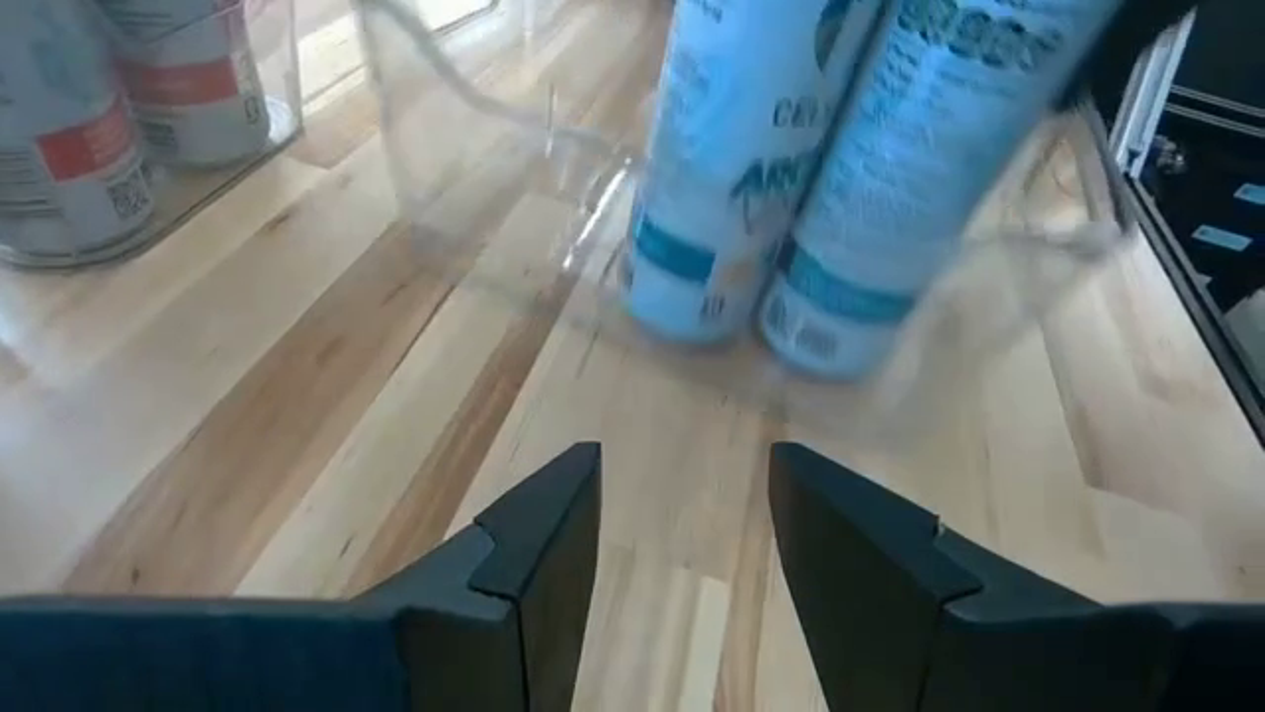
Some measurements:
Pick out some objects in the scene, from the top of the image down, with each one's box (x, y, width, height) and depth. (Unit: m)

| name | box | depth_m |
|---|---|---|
| blue white can | [621, 0, 263, 342] | 0.184 |
| blue white can | [759, 0, 360, 378] | 0.169 |
| white red can | [95, 0, 174, 166] | 0.254 |
| white red can | [0, 0, 154, 255] | 0.223 |

